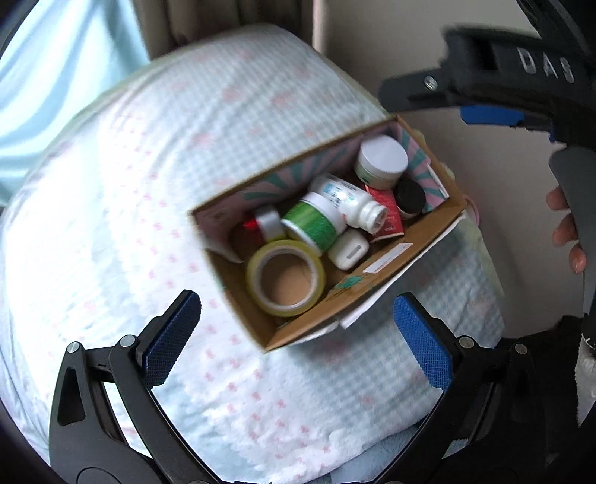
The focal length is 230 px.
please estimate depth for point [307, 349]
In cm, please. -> 28.6 centimeters
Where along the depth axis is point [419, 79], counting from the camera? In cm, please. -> 7.1 centimeters
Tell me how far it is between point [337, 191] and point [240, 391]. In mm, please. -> 313 millimeters
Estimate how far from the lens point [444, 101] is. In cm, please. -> 6.9 centimeters
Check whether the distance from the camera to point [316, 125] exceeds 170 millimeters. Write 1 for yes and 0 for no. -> 1
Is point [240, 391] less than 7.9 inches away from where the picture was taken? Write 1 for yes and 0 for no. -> 0
